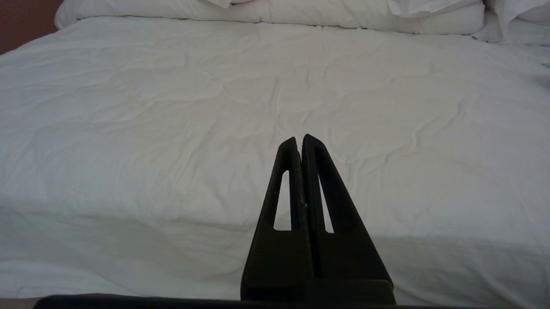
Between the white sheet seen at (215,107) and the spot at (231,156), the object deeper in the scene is the white sheet seen at (215,107).
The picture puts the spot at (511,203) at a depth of 46.4 cm.
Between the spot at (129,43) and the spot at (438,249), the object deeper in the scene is the spot at (129,43).
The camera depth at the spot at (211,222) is 43.7 cm.
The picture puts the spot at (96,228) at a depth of 46.6 cm.
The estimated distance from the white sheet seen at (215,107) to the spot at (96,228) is 33.1 cm.
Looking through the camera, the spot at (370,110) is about 65.7 cm away.
